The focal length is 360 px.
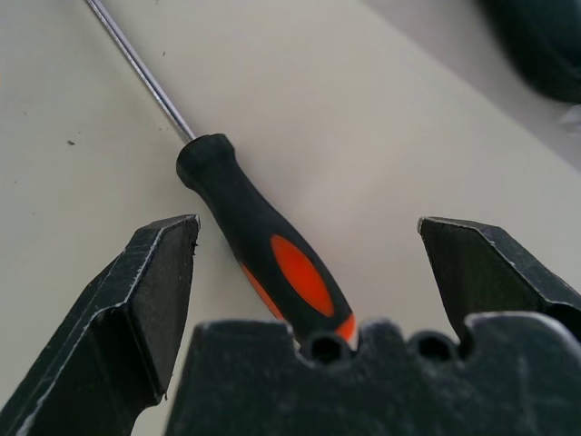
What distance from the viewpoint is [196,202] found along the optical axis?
0.463 ft

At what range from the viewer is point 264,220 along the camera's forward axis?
0.418ft

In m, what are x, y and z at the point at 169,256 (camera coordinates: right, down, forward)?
(-0.025, 0.009, 0.077)

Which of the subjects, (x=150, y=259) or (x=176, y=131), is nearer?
(x=150, y=259)

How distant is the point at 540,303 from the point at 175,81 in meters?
0.14

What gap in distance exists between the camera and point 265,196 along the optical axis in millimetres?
151

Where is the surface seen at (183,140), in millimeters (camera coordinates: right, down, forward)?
(-42, -30, 145)

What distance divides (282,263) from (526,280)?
73 millimetres

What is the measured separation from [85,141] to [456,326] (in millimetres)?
135

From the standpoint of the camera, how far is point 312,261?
124mm

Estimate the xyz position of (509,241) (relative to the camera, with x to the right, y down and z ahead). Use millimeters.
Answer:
(45, 6, 72)

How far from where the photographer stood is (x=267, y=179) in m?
0.15

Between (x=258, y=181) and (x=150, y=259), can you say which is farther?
(x=258, y=181)

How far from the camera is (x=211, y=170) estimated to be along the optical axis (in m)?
0.13

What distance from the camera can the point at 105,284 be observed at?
6.2 centimetres

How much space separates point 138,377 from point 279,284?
0.06m

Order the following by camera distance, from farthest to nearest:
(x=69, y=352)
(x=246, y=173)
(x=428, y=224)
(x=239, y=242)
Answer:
1. (x=246, y=173)
2. (x=239, y=242)
3. (x=428, y=224)
4. (x=69, y=352)

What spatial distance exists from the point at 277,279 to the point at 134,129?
0.264 ft

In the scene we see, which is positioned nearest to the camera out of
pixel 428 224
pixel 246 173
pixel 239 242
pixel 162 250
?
pixel 162 250

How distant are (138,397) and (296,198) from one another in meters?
0.10

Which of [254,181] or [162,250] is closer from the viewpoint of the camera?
[162,250]

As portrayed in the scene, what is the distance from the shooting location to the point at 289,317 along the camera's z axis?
0.393 feet

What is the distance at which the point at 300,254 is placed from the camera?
0.405 feet
